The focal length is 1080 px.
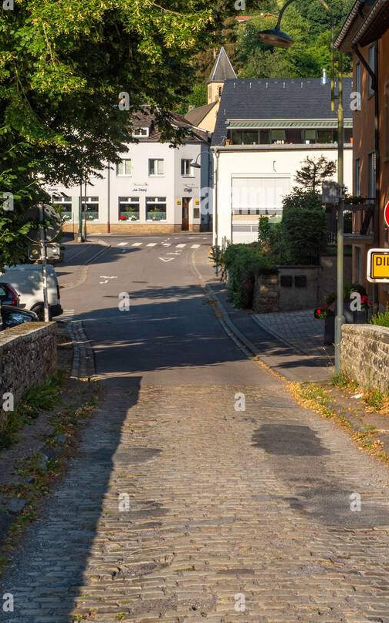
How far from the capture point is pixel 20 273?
36.5 meters

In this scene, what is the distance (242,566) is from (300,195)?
1487 inches

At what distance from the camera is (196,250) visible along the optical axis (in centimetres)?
7320

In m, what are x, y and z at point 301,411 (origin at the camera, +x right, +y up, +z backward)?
(1.68, -1.57, -17.06)

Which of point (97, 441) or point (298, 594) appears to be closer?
point (298, 594)

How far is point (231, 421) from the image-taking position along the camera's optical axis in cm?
1557

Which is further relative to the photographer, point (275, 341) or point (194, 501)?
point (275, 341)

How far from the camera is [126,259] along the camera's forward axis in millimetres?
66990

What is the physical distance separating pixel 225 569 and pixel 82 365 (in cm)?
1691

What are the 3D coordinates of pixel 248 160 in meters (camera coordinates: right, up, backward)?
(3.38, 9.39, -66.75)

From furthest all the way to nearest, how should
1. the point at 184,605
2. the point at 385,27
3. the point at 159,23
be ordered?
the point at 385,27, the point at 159,23, the point at 184,605

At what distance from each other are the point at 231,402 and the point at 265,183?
50077 millimetres

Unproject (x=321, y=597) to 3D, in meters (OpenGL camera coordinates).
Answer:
(0.81, -1.82, -6.99)

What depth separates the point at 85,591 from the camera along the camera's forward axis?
732cm

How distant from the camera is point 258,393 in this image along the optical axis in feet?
63.8

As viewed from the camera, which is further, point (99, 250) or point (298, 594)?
point (99, 250)

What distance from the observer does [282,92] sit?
2795 inches

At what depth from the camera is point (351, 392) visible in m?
18.1

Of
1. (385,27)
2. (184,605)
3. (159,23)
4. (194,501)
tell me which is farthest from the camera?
(385,27)

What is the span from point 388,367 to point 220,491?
19.1 ft

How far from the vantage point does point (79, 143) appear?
24.4 m

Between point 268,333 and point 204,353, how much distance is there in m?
5.74

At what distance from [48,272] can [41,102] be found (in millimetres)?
19419
